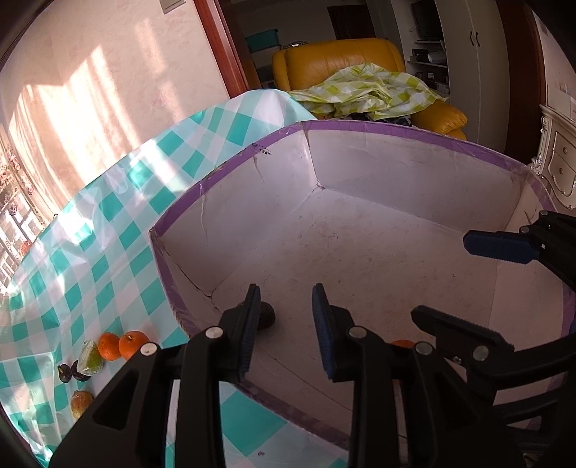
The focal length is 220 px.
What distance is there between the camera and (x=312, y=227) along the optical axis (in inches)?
11.58

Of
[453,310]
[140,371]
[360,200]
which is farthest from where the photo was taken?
[360,200]

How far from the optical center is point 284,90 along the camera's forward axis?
113.9 cm

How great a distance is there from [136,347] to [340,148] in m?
0.356

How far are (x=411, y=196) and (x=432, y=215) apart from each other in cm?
3.8

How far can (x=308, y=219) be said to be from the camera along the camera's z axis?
0.308m

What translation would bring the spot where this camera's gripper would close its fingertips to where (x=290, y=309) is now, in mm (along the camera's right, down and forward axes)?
(4, 40, 89)

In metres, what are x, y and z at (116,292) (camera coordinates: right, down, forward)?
(-0.315, 0.102, 0.311)

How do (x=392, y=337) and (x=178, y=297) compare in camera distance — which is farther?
(x=392, y=337)

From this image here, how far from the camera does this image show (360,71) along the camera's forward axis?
0.917 metres

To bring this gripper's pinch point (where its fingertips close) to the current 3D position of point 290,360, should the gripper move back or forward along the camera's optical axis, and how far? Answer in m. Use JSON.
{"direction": "forward", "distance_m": 0.051}

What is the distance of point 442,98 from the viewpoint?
75.6cm

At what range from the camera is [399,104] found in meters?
0.796

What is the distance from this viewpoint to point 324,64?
975mm

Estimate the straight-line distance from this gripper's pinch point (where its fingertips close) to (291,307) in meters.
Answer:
0.099

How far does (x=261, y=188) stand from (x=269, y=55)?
4.042 meters

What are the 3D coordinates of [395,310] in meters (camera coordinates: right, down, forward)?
(0.104, 0.071, 0.187)

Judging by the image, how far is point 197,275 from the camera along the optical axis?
0.234 meters

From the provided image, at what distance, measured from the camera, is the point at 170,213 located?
0.195 metres

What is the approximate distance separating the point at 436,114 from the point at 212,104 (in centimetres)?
93.1

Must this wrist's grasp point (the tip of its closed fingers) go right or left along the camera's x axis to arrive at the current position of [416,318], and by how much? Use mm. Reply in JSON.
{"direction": "right", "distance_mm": 68}

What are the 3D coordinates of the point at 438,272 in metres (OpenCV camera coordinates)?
(0.163, 0.039, 0.197)

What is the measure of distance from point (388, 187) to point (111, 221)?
1.928ft

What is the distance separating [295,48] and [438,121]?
94.5cm

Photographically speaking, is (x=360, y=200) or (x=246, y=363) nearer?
(x=246, y=363)

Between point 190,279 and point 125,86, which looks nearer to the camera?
point 190,279

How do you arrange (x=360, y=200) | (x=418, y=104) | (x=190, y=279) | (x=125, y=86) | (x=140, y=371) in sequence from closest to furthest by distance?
1. (x=140, y=371)
2. (x=190, y=279)
3. (x=360, y=200)
4. (x=125, y=86)
5. (x=418, y=104)
